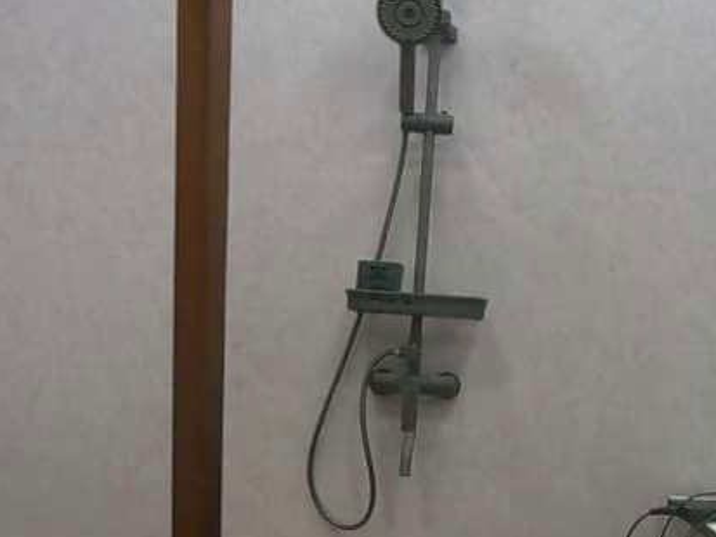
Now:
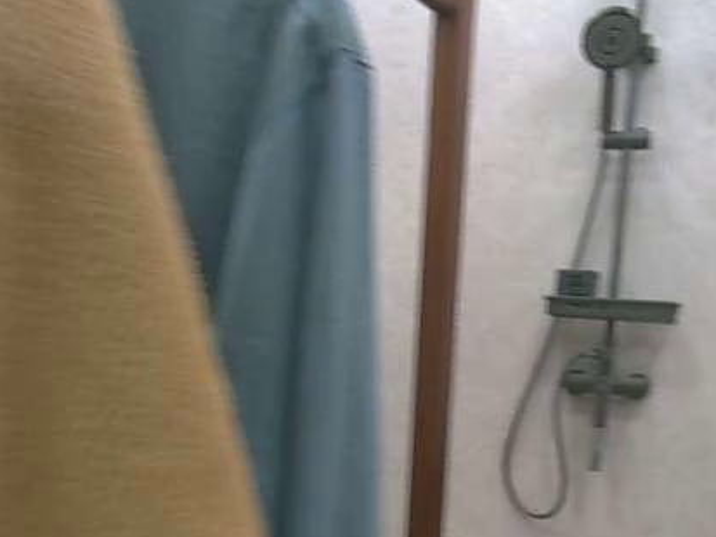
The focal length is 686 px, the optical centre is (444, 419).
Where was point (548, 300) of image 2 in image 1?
[350, 294]
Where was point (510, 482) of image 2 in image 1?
[315, 491]
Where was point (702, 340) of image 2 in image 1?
[510, 337]
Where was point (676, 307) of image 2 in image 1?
[484, 303]
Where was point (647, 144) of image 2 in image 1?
[450, 129]
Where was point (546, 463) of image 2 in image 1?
[354, 470]
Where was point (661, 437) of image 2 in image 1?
[471, 438]
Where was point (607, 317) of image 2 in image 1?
[413, 313]
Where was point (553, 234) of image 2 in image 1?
[353, 222]
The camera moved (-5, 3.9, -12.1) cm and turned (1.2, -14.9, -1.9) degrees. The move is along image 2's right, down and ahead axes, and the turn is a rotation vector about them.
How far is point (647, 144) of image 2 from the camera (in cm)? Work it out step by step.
In image 1: (450, 129)
Lens distortion: small
Corrected for the turn = (450, 129) rotated by (-1.2, 14.9, 1.9) degrees = (642, 138)
Parallax in y = 138 − 144 = -6 px, too small to triangulate
Estimated depth ≈ 143.8 cm
